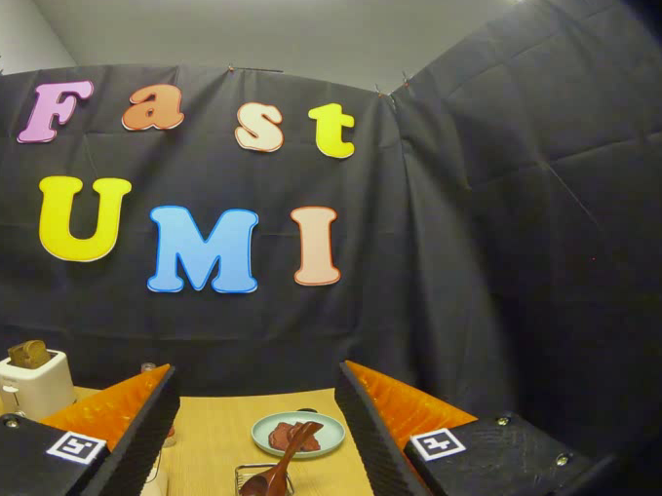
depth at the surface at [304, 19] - 188.8cm
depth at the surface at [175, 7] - 160.4cm
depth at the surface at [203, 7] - 166.8cm
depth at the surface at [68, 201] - 75.0cm
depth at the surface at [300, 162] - 113.8cm
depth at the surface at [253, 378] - 93.1cm
